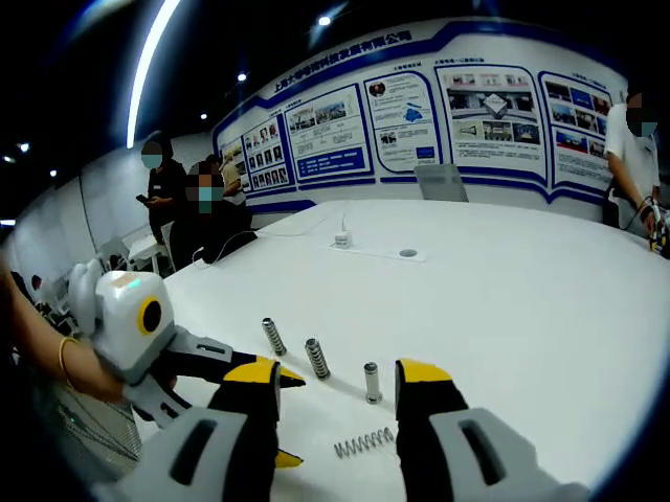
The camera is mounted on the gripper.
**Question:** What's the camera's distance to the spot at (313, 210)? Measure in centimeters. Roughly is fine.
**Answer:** 111

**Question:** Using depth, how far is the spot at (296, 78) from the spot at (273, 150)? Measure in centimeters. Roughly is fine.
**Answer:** 116

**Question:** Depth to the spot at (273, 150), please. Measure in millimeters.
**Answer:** 2936

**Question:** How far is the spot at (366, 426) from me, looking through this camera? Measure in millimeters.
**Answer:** 163

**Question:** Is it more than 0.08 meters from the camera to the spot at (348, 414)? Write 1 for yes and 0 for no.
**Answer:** 1

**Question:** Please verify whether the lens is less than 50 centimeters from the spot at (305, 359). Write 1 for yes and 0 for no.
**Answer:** 1

